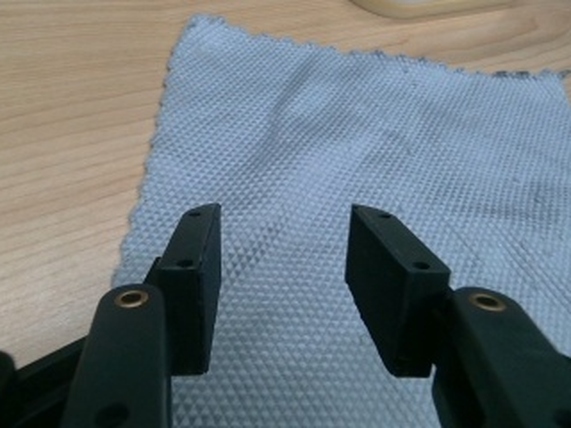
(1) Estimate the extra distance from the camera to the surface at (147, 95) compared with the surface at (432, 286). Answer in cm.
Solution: Close to 10.6 centimeters.
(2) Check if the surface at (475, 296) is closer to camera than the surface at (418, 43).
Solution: Yes
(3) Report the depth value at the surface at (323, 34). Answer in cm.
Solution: Estimated at 24.3 centimeters.
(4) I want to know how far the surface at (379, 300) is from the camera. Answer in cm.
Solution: Estimated at 8.5 centimeters.
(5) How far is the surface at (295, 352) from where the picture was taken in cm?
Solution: 13.3 centimeters, roughly.
